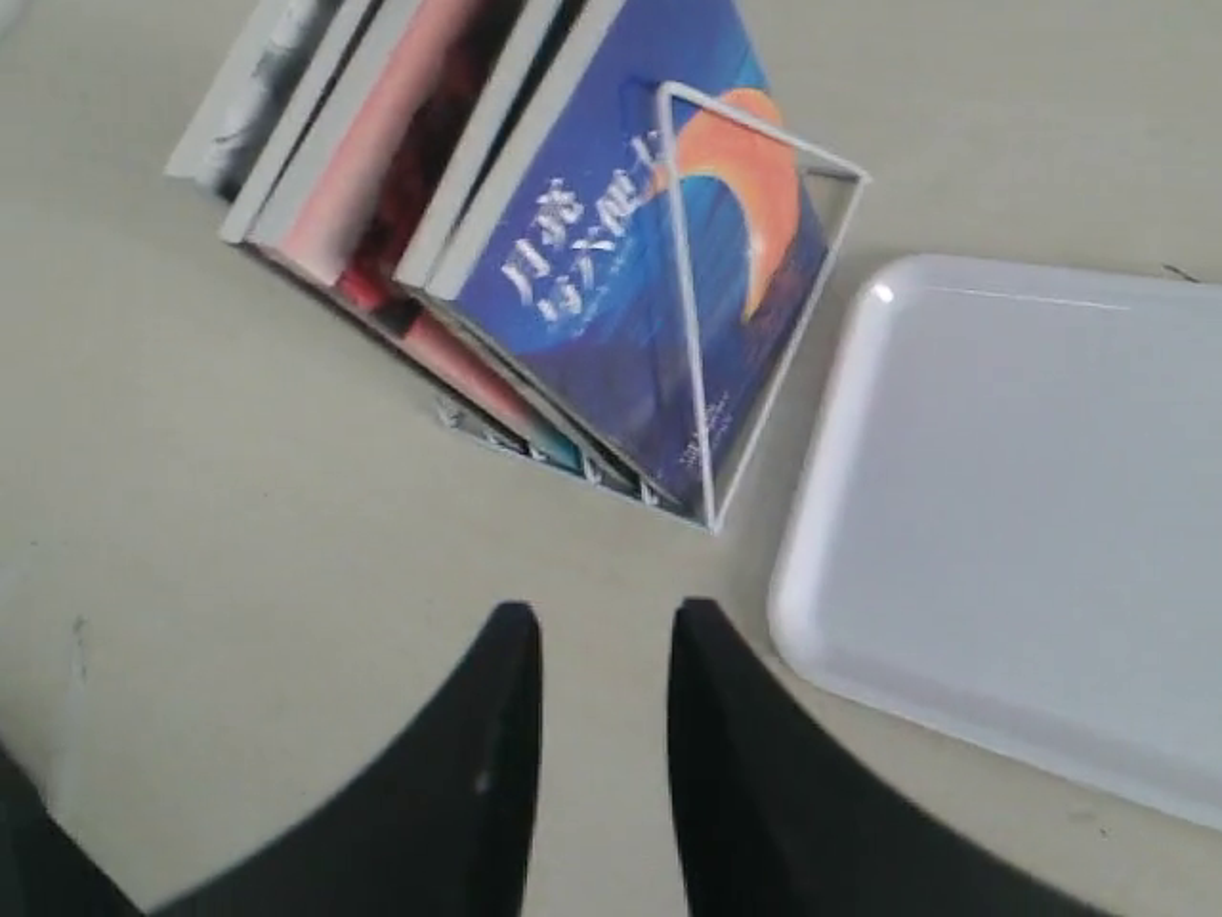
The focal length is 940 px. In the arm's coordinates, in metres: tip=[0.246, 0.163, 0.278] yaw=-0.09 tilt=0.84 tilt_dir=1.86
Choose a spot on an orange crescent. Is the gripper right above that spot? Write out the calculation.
Orange crescent: at (768, 186)
Going straight down, the gripper lands at: (877, 782)
Error right in the picture ≈ -0.009 m
Error up in the picture ≈ 0.218 m
Picture right, in the arm's axes = (cos(yaw), sin(yaw)) = (cos(-0.09), sin(-0.09)) = (0.996, -0.090)
Picture up, in the arm's axes = (-sin(yaw), cos(yaw)) = (0.090, 0.996)
Move = error right × picture right + error up × picture up = -0.009 × (0.996, -0.090) + 0.218 × (0.090, 0.996) = (0.011, 0.218) m
Goal = tip + move = (0.246, 0.163) + (0.011, 0.218) = (0.257, 0.381) m
Length of the move = √(0.011² + 0.218²) = 0.218 m
Lined up (within 0.02 m)? 0.218 ≥ 0.02, so no
